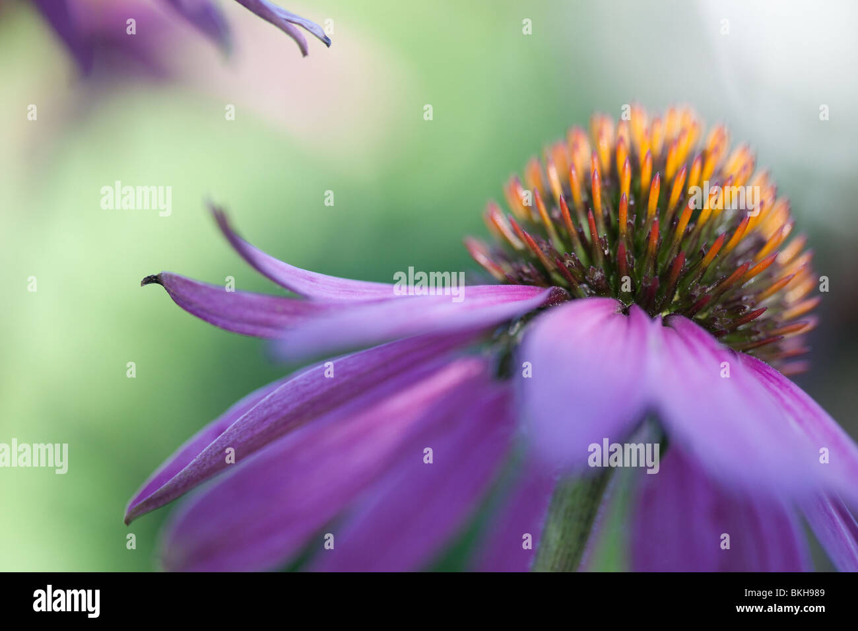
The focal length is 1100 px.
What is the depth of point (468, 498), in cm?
13.3
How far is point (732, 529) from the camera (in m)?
0.128
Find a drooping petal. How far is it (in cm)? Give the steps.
Position in the image: (303, 408)
Endpoints: (125, 514), (460, 336)
Size in the image = √((460 - 125)² + (514 - 336)²) = 379 px
Real size ≈ 3.8 cm
Depth = focal length · real size / size in the image = 1100 · 3.8 / 379 = 11.0 cm
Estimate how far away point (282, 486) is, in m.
0.123
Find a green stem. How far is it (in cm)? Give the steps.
Position in the image: (571, 523)
Endpoints: (548, 571), (606, 468)
Size in the image = √((606 - 548)² + (571 - 468)²) = 118 px
Real size ≈ 1.2 cm
Depth = focal length · real size / size in the image = 1100 · 1.2 / 118 = 11.2 cm
